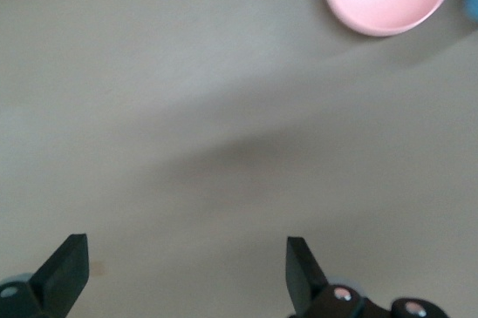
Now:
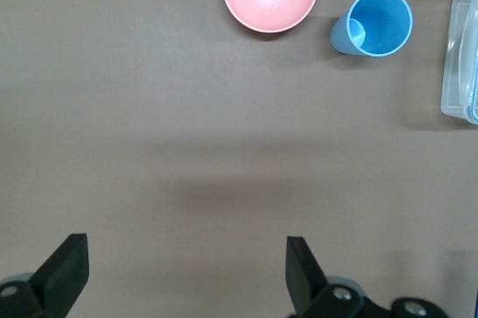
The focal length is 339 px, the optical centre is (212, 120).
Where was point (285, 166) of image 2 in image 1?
[446, 178]
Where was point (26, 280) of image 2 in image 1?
on the gripper
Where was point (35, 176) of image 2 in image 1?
[160, 271]
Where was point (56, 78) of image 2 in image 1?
[150, 159]
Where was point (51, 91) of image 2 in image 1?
[149, 175]
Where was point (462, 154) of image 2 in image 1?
out of view
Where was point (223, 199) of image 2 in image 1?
[382, 235]
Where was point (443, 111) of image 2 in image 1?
out of view
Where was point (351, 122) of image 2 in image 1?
out of view
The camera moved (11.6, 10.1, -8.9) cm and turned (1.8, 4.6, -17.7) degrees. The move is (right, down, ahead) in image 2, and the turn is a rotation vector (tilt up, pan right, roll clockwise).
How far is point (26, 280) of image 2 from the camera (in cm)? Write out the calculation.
In image 1: it moves with the camera, so can't triangulate
Estimated depth ≈ 11.1 cm
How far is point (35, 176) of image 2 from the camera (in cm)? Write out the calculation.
In image 1: (160, 271)
Lens distortion: small
Without the rotation = (160, 271) rotated by (-1.8, -4.6, 17.7) degrees = (84, 259)
Parallax in y = 259 - 176 = 83 px
Pixels from centre = 259 - 120 = 139 px
Depth = (focal length · move down - pixels from centre · move ahead) / parallax = (339 · 10.1 - 139 · (-8.9)) / 83 = (3423.9 - (-1237.1)) / 83 = 4661 / 83 = 56.2 cm
